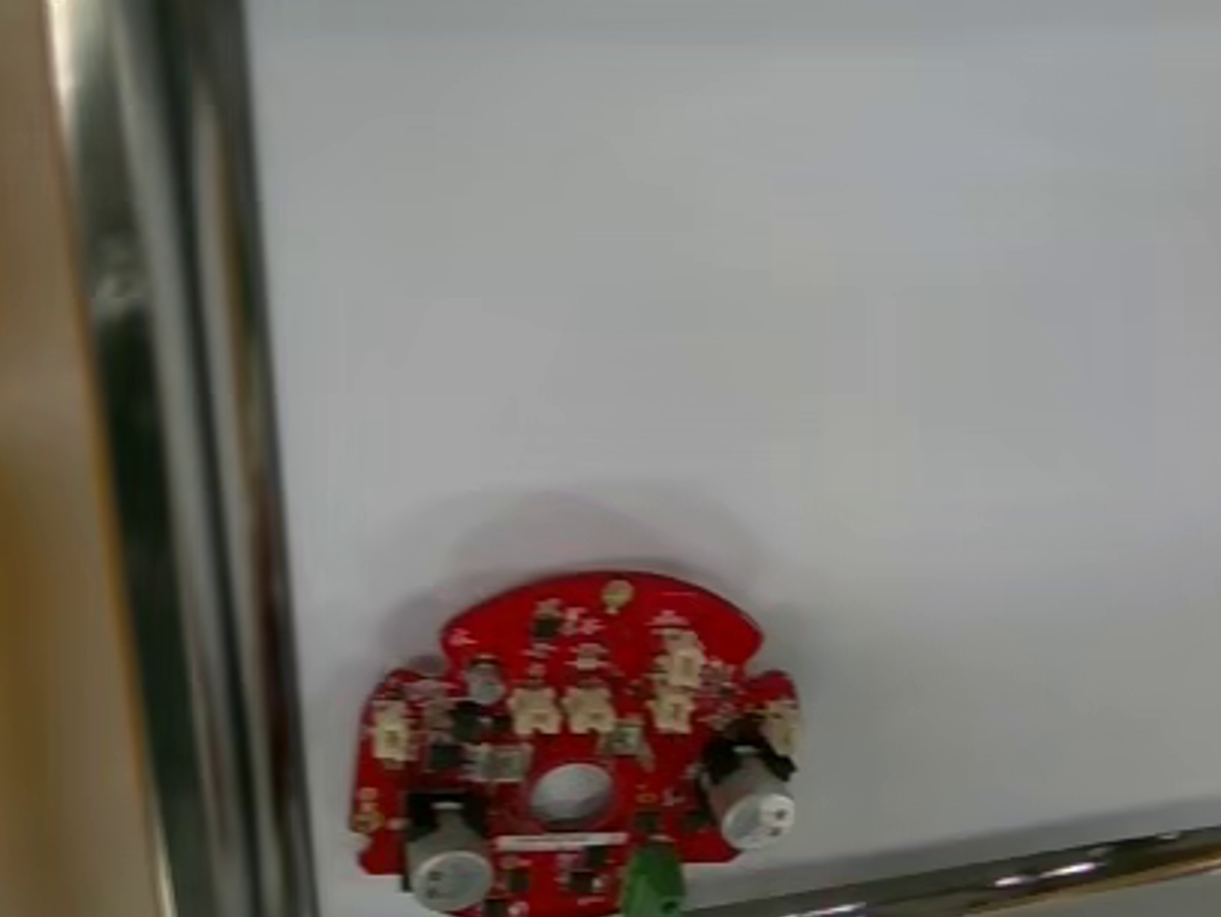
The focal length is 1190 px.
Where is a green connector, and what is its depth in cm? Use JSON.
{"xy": [651, 900], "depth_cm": 24.7}
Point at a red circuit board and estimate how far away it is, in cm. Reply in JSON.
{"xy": [636, 680], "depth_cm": 23.2}
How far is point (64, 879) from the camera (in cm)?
23.5
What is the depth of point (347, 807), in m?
0.241
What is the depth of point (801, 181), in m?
0.225
